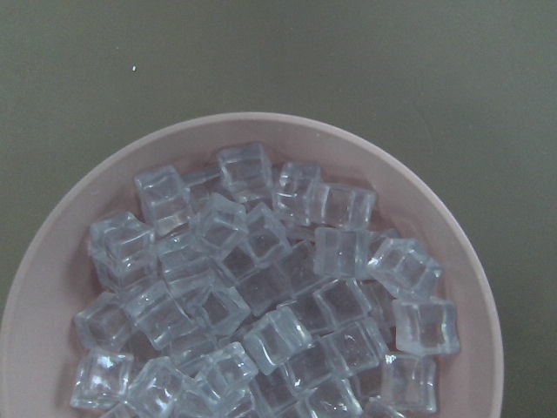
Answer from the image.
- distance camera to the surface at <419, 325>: 17.9 centimetres
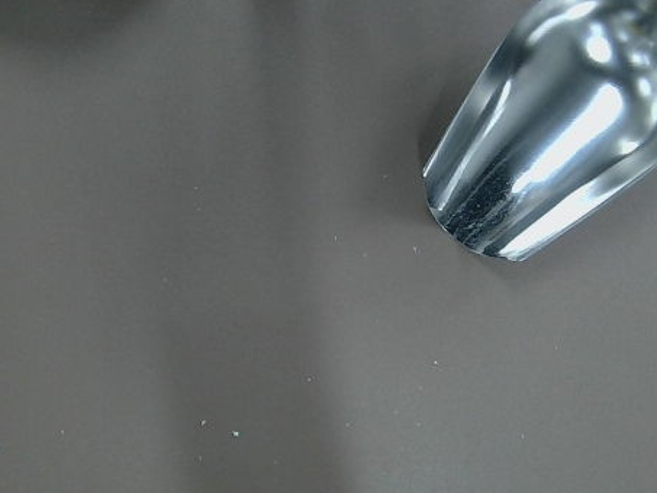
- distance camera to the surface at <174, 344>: 37.7 centimetres
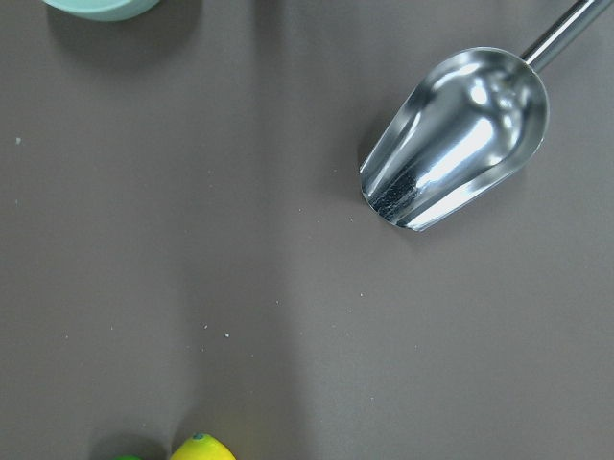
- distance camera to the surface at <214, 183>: 37.3 centimetres
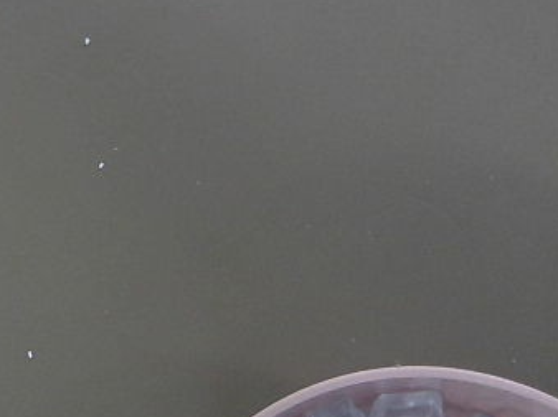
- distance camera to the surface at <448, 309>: 36.0 centimetres
